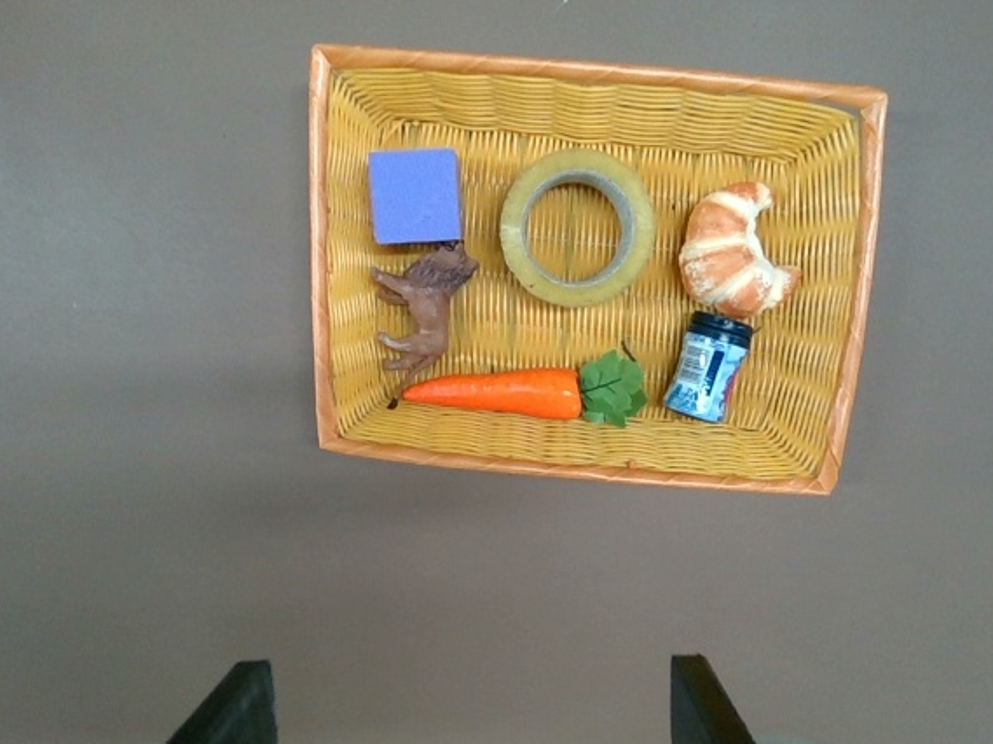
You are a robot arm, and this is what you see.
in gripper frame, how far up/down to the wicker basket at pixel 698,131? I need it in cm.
up by 23.2
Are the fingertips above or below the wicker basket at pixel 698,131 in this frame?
below
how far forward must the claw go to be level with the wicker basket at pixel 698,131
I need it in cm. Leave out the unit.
35.5
